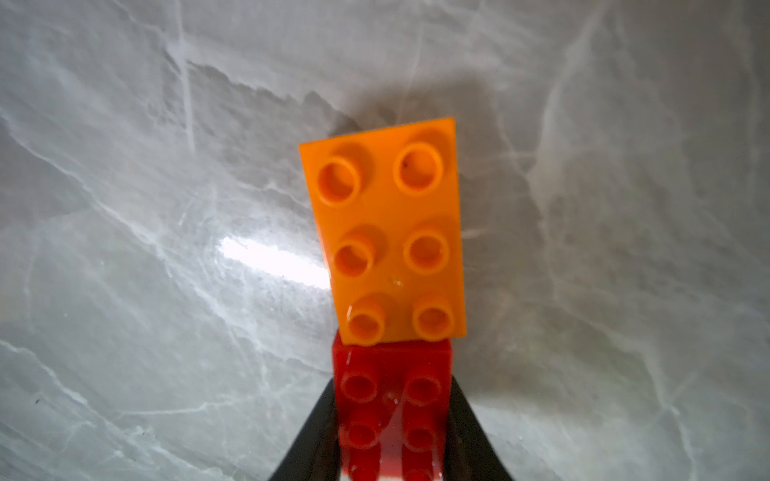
**I'd like the distance from the camera to the red lego brick seen at (x=392, y=400). Use a full sentence.**
The picture puts the red lego brick seen at (x=392, y=400) at a depth of 2.9 inches.

